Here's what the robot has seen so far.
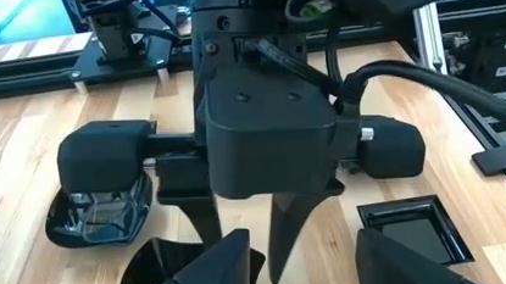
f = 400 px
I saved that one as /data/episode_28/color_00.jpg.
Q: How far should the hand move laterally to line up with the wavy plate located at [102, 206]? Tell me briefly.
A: Should be 5.8 inches to the left.
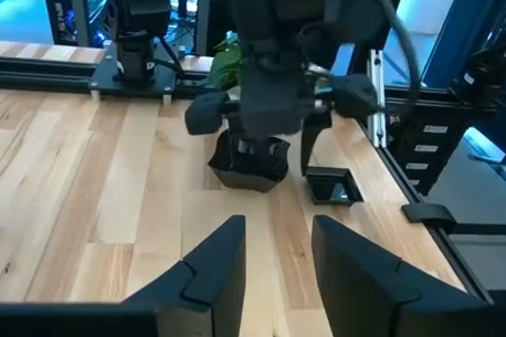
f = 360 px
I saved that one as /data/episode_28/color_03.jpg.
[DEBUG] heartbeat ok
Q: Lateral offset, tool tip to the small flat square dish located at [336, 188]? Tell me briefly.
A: Looks like 3.8 inches to the right.
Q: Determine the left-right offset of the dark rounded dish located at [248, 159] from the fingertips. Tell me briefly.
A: About 0.4 inches to the left.
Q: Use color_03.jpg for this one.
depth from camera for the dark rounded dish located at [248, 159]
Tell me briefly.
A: About 15.7 inches.
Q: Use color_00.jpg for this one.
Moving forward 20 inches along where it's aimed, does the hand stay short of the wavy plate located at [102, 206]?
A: No
